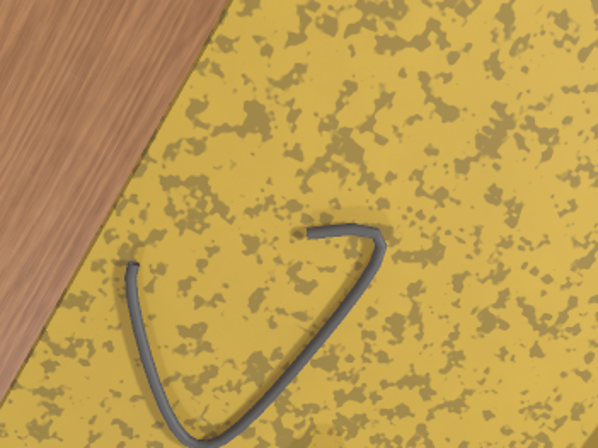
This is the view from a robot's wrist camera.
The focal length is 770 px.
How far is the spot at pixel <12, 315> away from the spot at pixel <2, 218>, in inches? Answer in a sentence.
Going straight from the spot at pixel <12, 315> to the spot at pixel <2, 218> covers 7.0 inches.
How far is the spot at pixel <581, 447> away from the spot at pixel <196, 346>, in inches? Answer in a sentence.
Going straight from the spot at pixel <581, 447> to the spot at pixel <196, 346> covers 8.7 inches.
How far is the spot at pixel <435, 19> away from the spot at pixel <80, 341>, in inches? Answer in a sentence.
Going straight from the spot at pixel <435, 19> to the spot at pixel <80, 341> covers 9.3 inches.
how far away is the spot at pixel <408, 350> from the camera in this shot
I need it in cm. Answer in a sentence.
Looking through the camera, the spot at pixel <408, 350> is about 40.3 centimeters away.
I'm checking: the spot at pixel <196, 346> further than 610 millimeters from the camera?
No
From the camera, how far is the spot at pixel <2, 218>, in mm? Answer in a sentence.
The spot at pixel <2, 218> lies at roughly 1299 millimeters from the camera.
